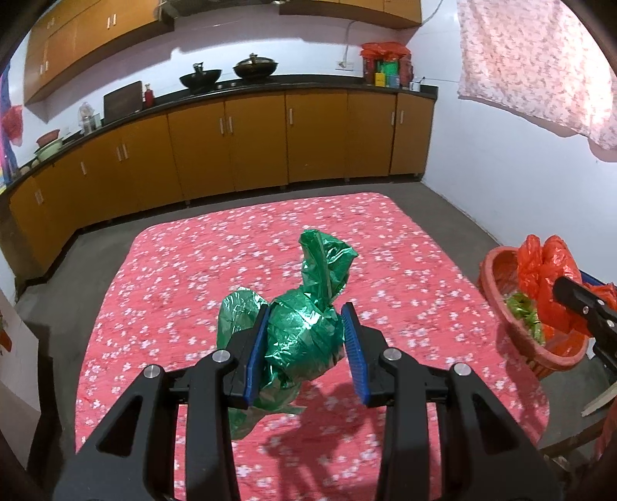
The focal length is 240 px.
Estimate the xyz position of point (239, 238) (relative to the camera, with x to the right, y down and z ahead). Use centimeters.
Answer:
(-11.3, -2.0, 38.2)

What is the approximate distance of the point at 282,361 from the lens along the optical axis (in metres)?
0.082

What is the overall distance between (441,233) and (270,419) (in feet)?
4.519

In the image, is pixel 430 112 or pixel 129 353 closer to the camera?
pixel 129 353

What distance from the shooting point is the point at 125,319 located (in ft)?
0.792

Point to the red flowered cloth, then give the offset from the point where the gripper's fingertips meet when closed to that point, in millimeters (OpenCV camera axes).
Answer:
(231, 270), offset (-106, -7, 190)

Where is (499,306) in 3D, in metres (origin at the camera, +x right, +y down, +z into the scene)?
(0.260, 0.076, 0.239)

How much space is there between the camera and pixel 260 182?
1562mm

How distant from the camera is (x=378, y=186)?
1.726 metres

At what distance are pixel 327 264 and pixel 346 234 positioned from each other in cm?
28.5

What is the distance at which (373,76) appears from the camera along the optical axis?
155.6cm

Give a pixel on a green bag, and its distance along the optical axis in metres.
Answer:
(305, 332), 0.089 metres

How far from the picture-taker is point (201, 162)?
54.04 inches

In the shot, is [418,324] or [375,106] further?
[375,106]

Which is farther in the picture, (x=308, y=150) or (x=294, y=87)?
(x=308, y=150)

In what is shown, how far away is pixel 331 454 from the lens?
0.139 m

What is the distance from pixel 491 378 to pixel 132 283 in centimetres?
49.5

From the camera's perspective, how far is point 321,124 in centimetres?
139.8

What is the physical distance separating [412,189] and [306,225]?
1615 millimetres
